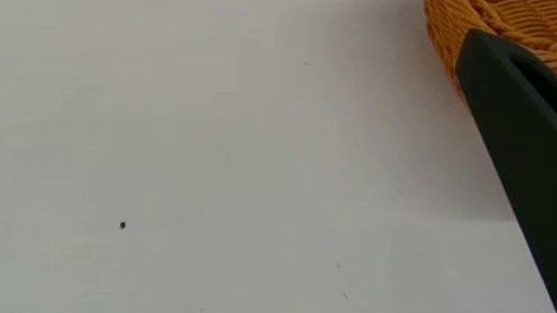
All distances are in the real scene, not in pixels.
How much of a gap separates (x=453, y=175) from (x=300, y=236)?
9.8cm

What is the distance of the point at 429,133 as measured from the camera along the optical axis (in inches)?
16.98

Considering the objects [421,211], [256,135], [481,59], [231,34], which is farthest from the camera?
[231,34]

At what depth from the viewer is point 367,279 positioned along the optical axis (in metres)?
0.35

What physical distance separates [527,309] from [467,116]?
0.427ft

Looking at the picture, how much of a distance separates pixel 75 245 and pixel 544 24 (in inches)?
13.52

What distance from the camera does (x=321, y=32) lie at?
494mm

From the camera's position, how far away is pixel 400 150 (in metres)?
0.42

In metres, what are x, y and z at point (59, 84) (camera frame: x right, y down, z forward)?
(-0.141, -0.046, 0.433)

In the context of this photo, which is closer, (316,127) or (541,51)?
(541,51)

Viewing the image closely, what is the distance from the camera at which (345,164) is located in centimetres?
40.6

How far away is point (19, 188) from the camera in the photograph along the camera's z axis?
0.37m

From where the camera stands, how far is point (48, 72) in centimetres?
44.1

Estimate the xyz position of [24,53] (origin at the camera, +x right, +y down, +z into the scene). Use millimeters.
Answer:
(-172, -69, 452)

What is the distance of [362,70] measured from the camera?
46.8 cm

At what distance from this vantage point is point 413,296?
0.35 m

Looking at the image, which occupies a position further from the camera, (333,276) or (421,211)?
(421,211)

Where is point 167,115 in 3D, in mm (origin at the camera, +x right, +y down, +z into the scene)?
(-68, -25, 422)

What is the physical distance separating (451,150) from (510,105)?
31.6 cm

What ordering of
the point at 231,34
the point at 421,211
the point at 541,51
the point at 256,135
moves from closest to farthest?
the point at 541,51 → the point at 421,211 → the point at 256,135 → the point at 231,34

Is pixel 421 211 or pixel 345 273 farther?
pixel 421 211

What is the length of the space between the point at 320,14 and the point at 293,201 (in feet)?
0.59

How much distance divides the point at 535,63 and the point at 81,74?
37.0 cm
